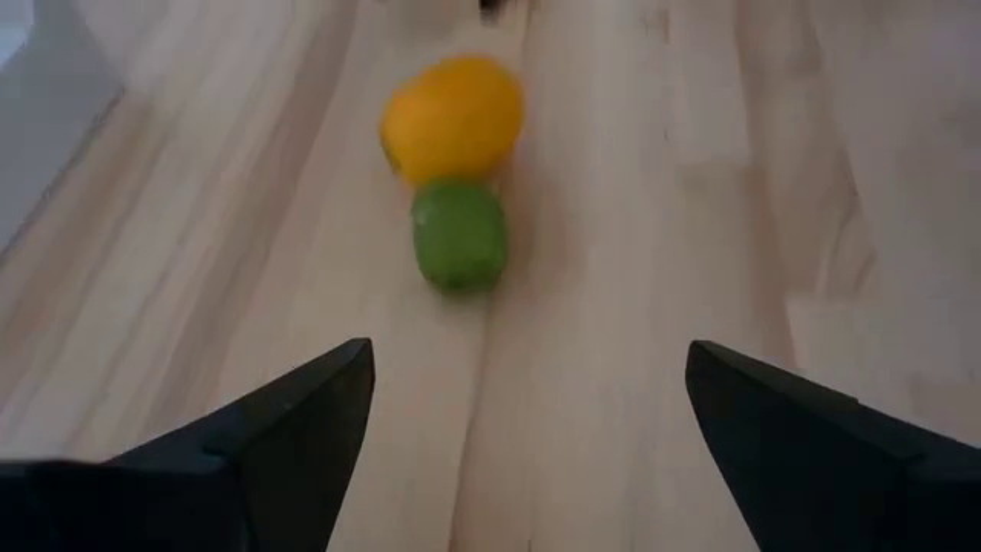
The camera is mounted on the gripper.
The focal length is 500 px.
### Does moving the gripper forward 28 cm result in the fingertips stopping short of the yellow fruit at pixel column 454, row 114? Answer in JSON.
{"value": false}

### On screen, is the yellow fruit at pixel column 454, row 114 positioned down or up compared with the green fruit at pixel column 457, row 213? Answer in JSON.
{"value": "up"}

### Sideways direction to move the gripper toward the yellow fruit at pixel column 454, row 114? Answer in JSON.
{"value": "left"}

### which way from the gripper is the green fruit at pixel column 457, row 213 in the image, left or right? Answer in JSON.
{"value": "left"}

